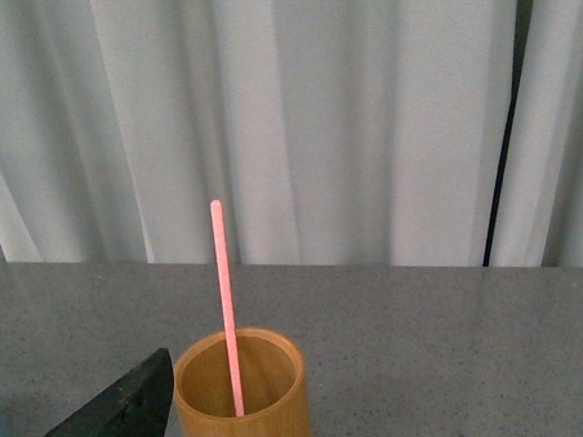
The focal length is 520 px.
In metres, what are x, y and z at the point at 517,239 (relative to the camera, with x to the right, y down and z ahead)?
(0.284, 0.026, 0.622)

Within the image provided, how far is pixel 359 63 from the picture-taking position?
0.56 meters

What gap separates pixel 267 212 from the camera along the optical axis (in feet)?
2.10

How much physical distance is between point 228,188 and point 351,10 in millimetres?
257

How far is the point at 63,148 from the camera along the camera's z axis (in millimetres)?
655

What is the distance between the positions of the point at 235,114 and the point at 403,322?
297mm

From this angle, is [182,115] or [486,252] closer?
[182,115]

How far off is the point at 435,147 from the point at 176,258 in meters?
0.36

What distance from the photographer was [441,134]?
0.57m

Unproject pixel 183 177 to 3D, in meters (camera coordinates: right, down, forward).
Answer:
(-0.127, -0.048, 0.629)

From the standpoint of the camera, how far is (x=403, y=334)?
1.744 ft

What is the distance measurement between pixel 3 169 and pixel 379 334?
0.49 metres

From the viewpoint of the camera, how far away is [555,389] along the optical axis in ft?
1.46

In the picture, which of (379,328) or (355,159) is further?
(355,159)

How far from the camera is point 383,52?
0.55m

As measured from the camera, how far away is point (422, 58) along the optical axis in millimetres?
530

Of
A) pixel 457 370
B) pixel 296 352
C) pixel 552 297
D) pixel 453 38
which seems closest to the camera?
pixel 296 352

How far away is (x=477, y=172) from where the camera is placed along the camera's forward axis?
0.58 metres

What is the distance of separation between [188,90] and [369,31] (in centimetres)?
20.9

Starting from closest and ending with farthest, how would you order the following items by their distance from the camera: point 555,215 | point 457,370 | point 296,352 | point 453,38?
1. point 296,352
2. point 457,370
3. point 453,38
4. point 555,215

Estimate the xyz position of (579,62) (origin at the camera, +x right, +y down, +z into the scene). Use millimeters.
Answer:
(305, -166, 527)

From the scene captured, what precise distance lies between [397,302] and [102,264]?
15.43 inches

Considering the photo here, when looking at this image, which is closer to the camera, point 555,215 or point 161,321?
point 161,321
